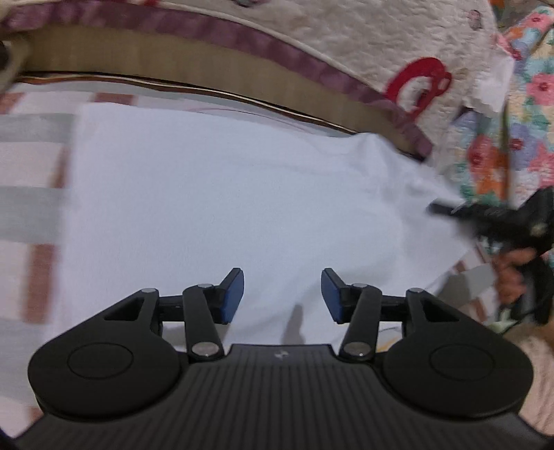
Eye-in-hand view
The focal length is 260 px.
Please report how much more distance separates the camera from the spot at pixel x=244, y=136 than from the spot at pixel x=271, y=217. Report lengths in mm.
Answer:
Approx. 79 millimetres
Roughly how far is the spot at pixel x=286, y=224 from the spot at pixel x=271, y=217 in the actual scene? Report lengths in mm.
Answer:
Approx. 17 millimetres
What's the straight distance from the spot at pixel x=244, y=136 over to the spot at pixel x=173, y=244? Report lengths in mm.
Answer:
Approx. 208 millimetres
